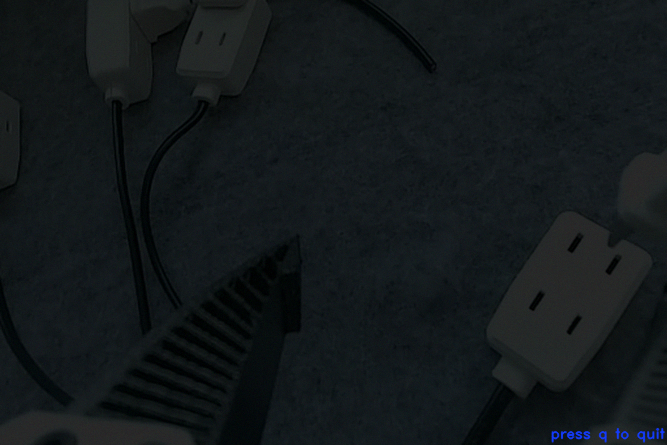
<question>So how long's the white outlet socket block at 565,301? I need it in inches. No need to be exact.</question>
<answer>2 in</answer>
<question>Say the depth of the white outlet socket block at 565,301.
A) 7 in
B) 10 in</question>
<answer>A</answer>
